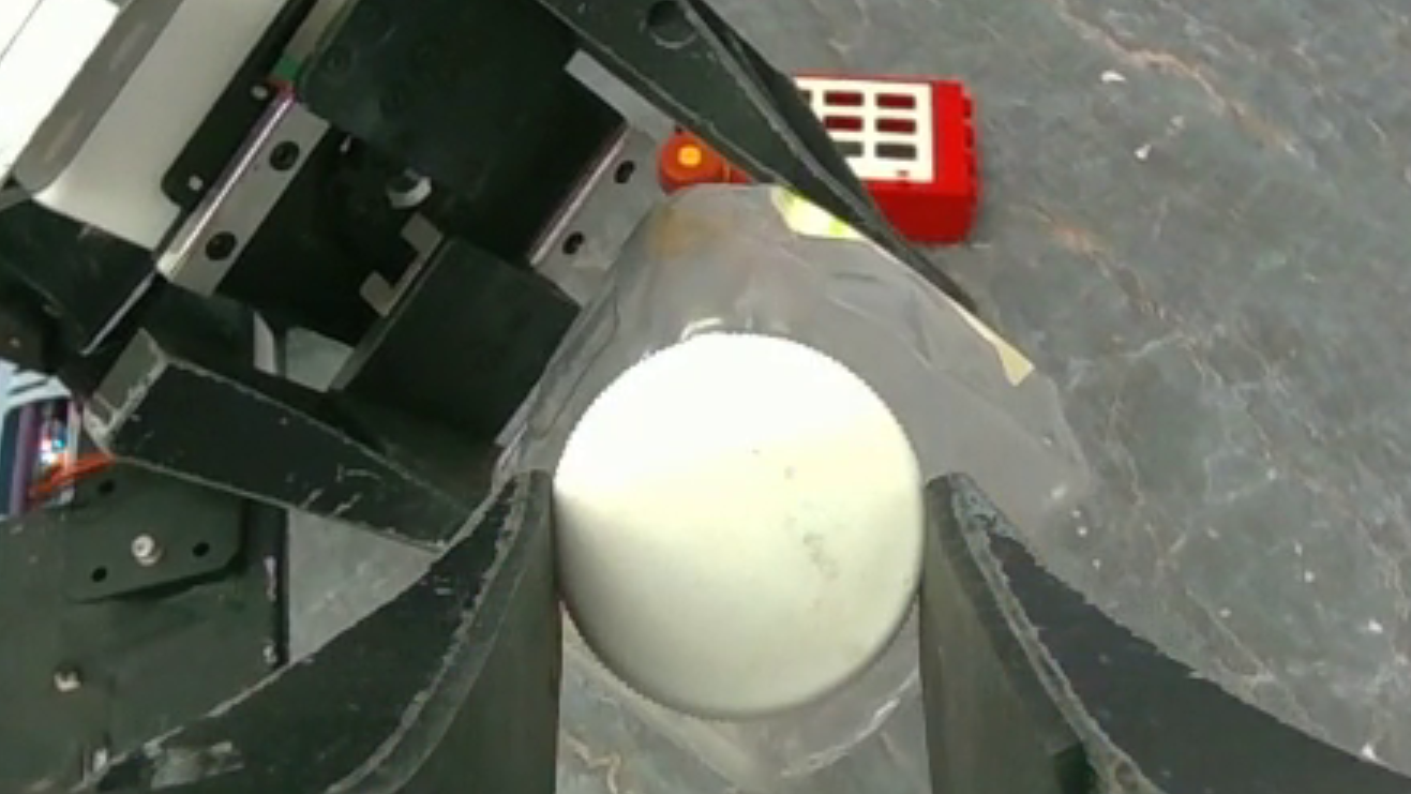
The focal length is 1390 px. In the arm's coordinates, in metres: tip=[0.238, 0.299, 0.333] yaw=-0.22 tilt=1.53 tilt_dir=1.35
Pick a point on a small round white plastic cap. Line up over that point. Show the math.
Small round white plastic cap: pixel (737, 512)
Where the gripper would land: (750, 498)
Offset right in the image ~ 0.000 m
Offset up in the image ~ -0.009 m
Image right, in the arm's axes = (cos(yaw), sin(yaw)) = (cos(-0.22), sin(-0.22)) = (0.976, -0.218)
Image up, in the arm's axes = (-sin(yaw), cos(yaw)) = (0.218, 0.976)
Move = offset right * image right + offset up * image up = 0.000 * (0.976, -0.218) + (-0.009) * (0.218, 0.976) = (-0.002, -0.009) m
Goal = tip + move = (0.238, 0.299) + (-0.002, -0.009) = (0.236, 0.290) m
Distance to move = sqrt((-0.002)**2 + (-0.009)**2) = 0.009 m
Lined up to begin with (within 0.02 m)? 0.009 < 0.02, so yes
